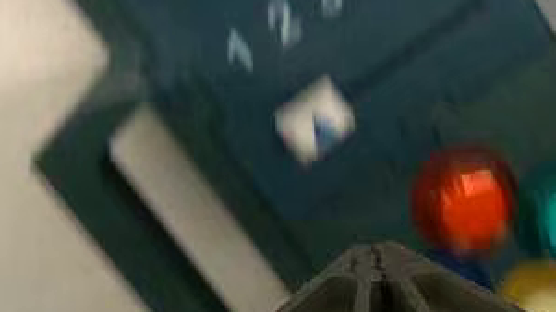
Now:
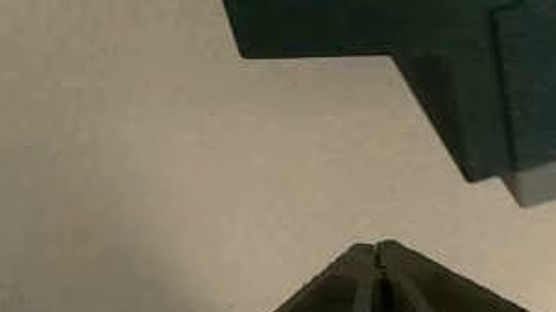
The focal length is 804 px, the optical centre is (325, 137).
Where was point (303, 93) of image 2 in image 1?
out of view
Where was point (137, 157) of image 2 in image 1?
out of view
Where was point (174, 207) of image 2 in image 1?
out of view
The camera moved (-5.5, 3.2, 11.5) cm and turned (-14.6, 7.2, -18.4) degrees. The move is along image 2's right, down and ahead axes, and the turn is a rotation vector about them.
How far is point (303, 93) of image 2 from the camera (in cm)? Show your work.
Match in image 1: out of view, so can't triangulate
Depth: about 24.6 cm
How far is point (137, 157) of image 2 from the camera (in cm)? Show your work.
Match in image 1: out of view, so can't triangulate
Depth: about 24.7 cm
